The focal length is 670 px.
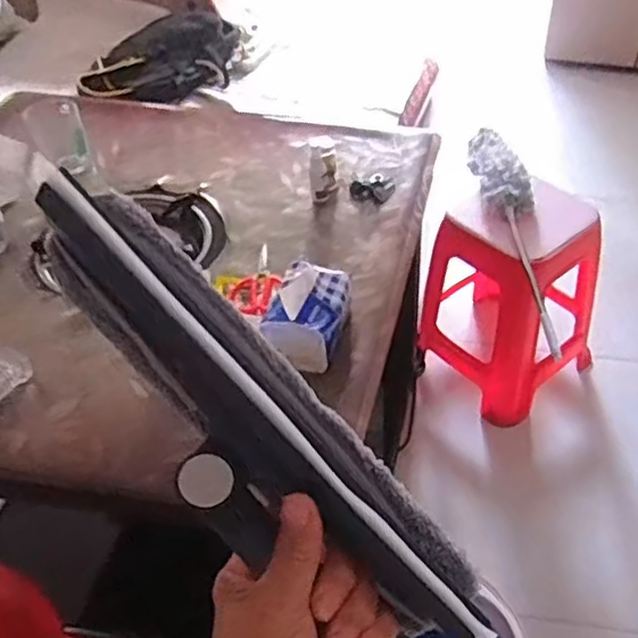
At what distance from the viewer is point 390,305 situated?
39.70 inches

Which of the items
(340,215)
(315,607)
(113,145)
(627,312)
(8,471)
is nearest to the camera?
(315,607)

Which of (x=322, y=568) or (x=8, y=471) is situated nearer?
(x=322, y=568)

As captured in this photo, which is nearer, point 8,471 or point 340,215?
point 8,471

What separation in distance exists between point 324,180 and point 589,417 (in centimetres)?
95.9

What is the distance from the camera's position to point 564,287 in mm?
1777

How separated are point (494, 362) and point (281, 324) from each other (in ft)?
3.030

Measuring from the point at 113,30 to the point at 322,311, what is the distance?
2004 millimetres

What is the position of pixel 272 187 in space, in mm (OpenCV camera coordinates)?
(-74, -231, 1276)

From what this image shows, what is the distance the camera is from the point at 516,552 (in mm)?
1443

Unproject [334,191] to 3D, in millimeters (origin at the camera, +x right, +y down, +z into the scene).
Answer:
(38, -220, 1241)

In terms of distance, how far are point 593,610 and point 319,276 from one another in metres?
0.981

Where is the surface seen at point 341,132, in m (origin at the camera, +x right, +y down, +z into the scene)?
(0.056, -0.357, 1.377)

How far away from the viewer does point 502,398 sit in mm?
1688

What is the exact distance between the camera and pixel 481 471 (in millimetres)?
1610

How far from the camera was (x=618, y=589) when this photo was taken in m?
1.329

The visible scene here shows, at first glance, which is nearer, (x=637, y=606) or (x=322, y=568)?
(x=322, y=568)

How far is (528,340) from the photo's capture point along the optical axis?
5.144 ft

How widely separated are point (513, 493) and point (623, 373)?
539mm

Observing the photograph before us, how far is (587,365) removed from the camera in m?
1.860

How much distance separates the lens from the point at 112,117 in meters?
1.424

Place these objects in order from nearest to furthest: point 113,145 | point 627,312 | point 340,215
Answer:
point 340,215 → point 113,145 → point 627,312

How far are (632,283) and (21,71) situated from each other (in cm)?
217.4
